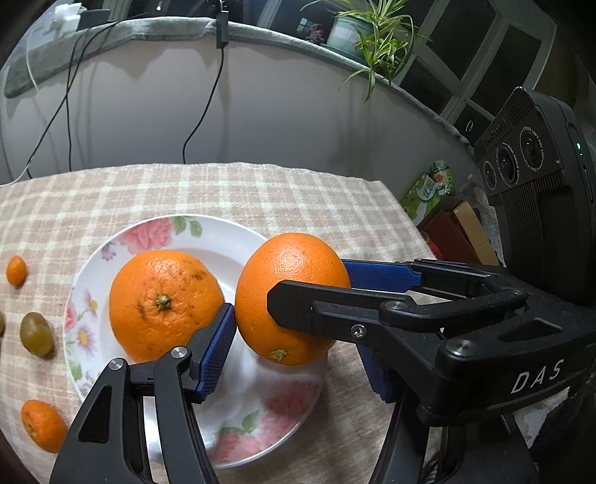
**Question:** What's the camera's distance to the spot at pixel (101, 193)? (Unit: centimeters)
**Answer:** roughly 18.4 centimeters

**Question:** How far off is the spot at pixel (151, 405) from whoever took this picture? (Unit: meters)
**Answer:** roughly 0.094 meters

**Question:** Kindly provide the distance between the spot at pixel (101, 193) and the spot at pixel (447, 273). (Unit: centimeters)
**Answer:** roughly 32.3 centimeters

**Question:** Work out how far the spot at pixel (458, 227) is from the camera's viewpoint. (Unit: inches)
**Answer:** roughly 24.5 inches

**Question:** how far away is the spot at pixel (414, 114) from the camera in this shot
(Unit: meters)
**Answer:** roughly 0.469 meters

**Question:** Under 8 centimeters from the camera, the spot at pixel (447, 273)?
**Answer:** no

